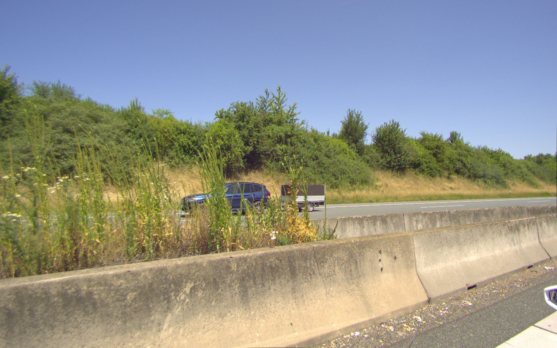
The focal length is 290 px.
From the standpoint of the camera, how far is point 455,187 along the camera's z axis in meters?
43.8

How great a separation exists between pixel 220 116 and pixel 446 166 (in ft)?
138

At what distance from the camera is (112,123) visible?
23.9 m

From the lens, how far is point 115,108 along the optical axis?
28.4 m

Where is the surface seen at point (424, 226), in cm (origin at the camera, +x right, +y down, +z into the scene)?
(341, 116, 679)

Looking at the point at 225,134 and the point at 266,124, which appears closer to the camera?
the point at 225,134

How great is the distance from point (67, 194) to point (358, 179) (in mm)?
32380

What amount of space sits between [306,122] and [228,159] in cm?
1657

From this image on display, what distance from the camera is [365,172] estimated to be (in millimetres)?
35442

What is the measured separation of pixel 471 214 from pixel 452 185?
1654 inches

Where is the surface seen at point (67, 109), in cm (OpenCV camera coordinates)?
(-1651, -495, 2210)

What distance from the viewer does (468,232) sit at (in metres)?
4.30

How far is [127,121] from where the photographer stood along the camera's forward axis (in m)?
25.0

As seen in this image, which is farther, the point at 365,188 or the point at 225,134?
the point at 365,188

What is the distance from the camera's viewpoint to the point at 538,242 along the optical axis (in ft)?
18.3

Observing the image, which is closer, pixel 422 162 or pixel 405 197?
pixel 405 197

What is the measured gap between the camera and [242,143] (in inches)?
1139

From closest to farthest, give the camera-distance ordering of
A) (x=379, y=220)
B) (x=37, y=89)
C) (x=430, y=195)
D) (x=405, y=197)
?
(x=379, y=220), (x=37, y=89), (x=405, y=197), (x=430, y=195)

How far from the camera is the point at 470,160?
51.0 metres

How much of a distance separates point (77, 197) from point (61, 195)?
147 millimetres

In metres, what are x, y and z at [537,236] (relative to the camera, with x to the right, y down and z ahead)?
(5.16, 1.16, 5.73)

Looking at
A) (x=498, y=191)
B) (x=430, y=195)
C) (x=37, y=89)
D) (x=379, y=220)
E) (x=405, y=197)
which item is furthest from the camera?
(x=498, y=191)

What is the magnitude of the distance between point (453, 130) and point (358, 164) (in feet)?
153
